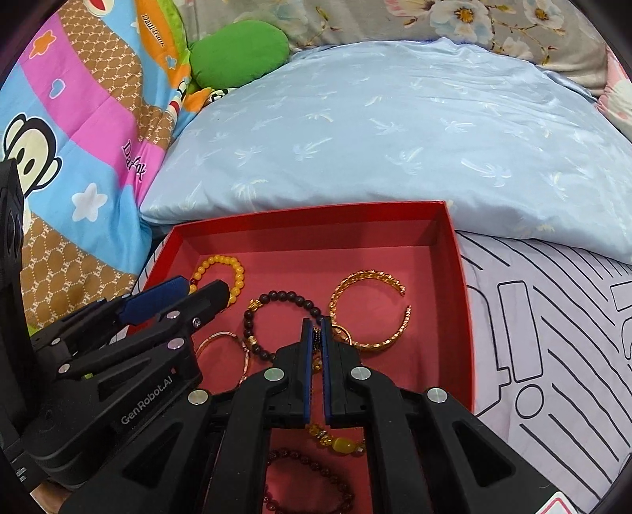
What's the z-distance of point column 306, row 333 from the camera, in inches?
~4.2 in

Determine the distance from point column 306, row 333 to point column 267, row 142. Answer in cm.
~25.4 cm

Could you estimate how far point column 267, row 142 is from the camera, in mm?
~272 mm

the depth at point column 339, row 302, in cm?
~17.6 cm

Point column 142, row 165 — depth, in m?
~0.315 m

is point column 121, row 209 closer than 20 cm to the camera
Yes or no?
no

